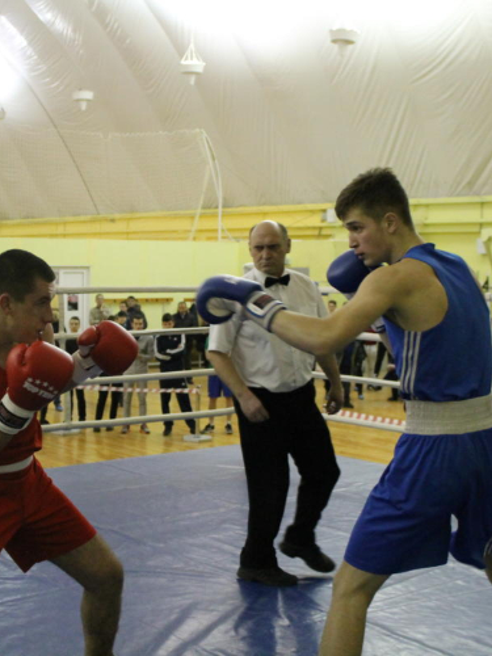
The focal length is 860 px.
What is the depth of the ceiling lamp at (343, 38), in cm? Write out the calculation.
Endpoints: (329, 37), (357, 37)
True span ≈ 36.7 cm
Apparent span = 357 - 329 = 28 px
Distance = focal length · true span / apparent span = 860 · 36.7 / 28 = 1127.2 cm
